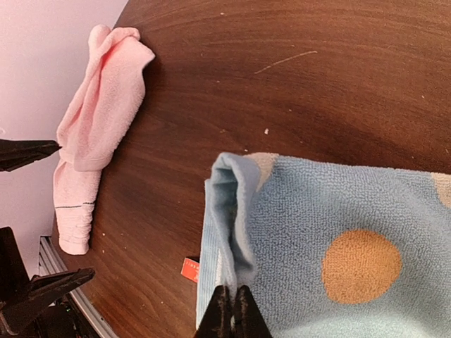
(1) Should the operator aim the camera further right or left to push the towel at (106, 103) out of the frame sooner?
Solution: right
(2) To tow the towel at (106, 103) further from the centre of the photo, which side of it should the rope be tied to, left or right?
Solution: left
